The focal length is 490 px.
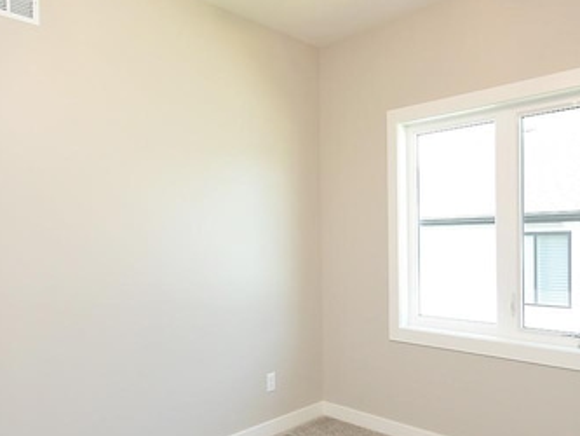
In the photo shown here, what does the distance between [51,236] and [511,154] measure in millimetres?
2504

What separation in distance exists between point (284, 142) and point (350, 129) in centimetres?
49

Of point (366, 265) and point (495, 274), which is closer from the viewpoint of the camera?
point (495, 274)

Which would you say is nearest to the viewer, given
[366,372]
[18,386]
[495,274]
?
[18,386]

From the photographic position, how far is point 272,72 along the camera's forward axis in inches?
136

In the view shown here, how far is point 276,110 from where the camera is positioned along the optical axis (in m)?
3.48

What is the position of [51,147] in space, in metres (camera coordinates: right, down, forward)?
(-1.14, -0.34, 2.46)

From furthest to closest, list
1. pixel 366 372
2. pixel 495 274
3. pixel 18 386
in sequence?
pixel 366 372, pixel 495 274, pixel 18 386

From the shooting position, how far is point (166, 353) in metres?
2.84

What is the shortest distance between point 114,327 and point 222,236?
84cm

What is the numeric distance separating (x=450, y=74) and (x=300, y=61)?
1.15 m

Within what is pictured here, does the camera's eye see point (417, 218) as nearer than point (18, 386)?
No

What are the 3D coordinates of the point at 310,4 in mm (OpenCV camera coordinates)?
(136, -1309, 3074)

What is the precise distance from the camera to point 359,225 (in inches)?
138

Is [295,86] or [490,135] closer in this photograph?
[490,135]

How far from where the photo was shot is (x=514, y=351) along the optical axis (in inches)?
106

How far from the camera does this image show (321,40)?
3.67m

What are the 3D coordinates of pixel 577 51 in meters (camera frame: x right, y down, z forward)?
(1.48, -0.85, 2.49)

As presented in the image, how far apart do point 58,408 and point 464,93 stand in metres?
2.78

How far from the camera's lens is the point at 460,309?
3.11 metres

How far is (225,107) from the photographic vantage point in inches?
125

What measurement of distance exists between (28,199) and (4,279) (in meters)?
0.38

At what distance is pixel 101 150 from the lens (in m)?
2.63
